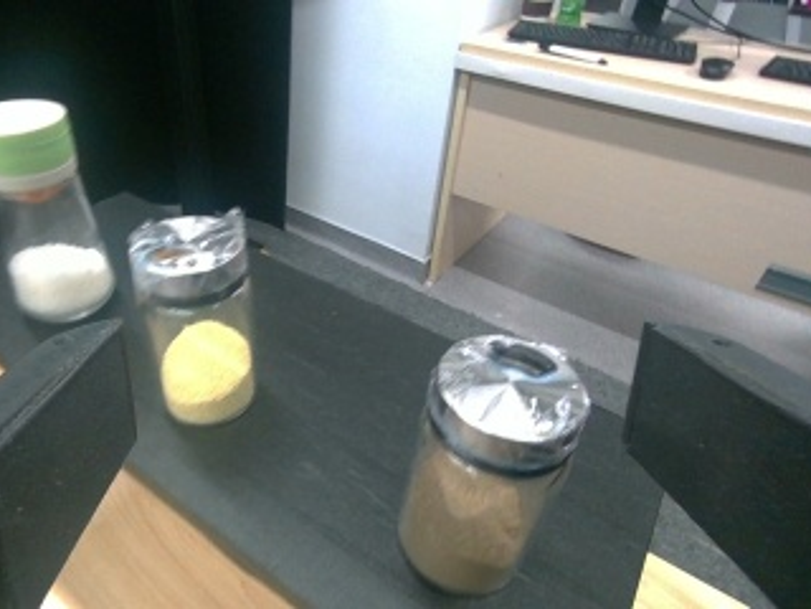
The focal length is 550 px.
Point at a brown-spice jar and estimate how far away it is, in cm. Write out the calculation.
Pixel: (490, 463)
Edges: (416, 450), (559, 482)
Size in pixels = √((559 − 416)² + (482 − 450)²) = 147 px
Actual size ≈ 5.5 cm
Distance from the camera = focal length × actual size ÷ size in pixels = 550 × 5.5 ÷ 147 = 20.6 cm
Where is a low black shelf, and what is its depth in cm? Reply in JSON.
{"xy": [323, 458], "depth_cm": 31.5}
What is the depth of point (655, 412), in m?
0.089
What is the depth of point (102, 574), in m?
0.488
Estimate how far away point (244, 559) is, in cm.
27.1
